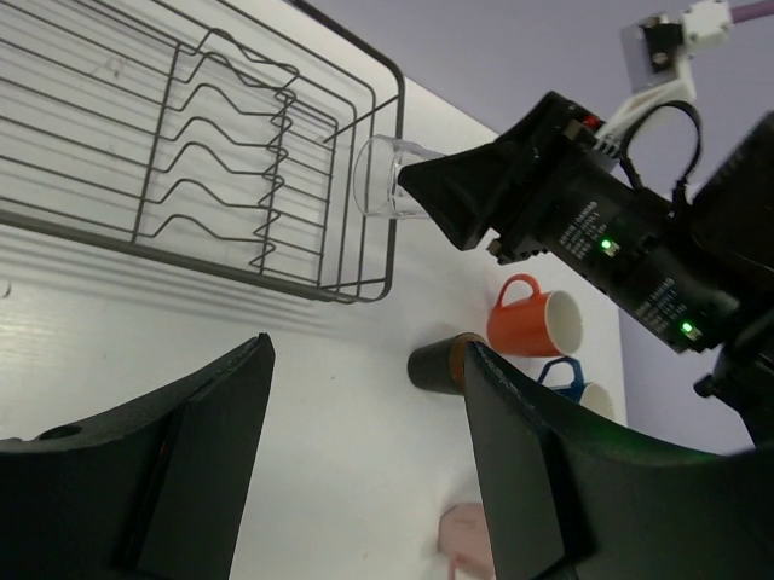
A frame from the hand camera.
In the pointing direction, the distance still to close between the jaws and the rack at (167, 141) is 294 mm.
Lining my fingers up with the rack takes a sideways move of 196 mm left.
